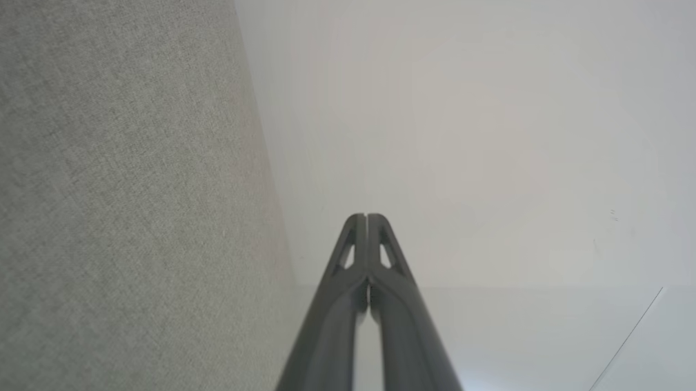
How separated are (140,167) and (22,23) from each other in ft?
0.265

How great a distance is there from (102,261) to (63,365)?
4.4cm

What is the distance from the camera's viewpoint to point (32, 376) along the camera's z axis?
0.136 meters

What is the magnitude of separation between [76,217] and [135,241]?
38 millimetres

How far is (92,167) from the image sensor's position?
156mm

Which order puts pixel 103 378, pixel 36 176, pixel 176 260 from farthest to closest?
pixel 176 260 > pixel 103 378 > pixel 36 176

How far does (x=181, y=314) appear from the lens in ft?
0.748

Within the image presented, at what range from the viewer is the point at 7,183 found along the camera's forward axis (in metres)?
0.121

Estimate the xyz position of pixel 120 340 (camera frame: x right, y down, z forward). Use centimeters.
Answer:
(-11.3, 7.2, 17.9)

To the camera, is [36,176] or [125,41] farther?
[125,41]

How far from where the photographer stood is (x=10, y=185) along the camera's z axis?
0.123 metres

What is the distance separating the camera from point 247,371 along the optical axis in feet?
1.112

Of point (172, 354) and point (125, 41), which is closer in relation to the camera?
point (125, 41)

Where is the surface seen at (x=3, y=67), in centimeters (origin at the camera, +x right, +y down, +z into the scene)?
(-12.0, -4.4, 11.6)

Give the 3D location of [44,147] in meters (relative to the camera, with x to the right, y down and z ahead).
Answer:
(-0.118, -0.019, 0.134)

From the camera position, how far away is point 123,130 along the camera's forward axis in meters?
0.173

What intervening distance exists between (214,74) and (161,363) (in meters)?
0.203

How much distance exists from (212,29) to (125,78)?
11.5 cm

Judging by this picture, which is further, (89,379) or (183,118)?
(183,118)

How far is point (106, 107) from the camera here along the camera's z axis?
0.530 feet

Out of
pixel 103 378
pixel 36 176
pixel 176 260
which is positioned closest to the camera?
pixel 36 176

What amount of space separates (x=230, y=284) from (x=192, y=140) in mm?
127

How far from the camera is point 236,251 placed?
12.09 inches
